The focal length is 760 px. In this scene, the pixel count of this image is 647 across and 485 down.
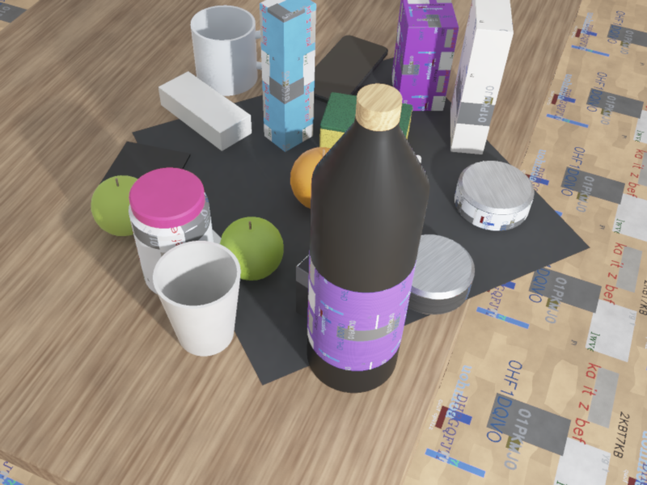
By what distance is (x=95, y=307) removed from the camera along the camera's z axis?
76.3 centimetres

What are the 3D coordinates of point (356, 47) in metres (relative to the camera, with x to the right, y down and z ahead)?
(0.046, -0.273, 1.057)

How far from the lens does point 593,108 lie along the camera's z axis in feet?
6.69

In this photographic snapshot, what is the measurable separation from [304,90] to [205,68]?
164mm

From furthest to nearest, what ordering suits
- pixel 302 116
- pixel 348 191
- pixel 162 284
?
pixel 302 116
pixel 162 284
pixel 348 191

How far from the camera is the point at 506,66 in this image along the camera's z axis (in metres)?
1.05

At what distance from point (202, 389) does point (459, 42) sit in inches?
25.61

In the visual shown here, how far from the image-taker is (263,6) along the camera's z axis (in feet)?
2.62

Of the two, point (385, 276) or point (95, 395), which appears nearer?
point (385, 276)

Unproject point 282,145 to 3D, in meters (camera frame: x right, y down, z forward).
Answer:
(-0.050, -0.118, 0.917)

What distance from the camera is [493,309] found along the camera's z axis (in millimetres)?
1587

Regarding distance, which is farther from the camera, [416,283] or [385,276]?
[416,283]

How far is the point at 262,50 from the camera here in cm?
84.3

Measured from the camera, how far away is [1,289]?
77.4 cm

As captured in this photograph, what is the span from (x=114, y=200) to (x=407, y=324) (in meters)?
0.33

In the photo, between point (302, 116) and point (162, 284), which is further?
point (302, 116)

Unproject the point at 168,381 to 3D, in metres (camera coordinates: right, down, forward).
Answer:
(-0.146, 0.130, 0.710)

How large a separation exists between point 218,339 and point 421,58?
1.434 feet

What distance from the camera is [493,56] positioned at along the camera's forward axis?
0.82 m

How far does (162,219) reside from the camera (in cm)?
68.1

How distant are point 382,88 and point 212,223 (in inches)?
15.00

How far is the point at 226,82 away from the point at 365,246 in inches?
19.76

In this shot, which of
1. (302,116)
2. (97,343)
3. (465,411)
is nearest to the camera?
(97,343)
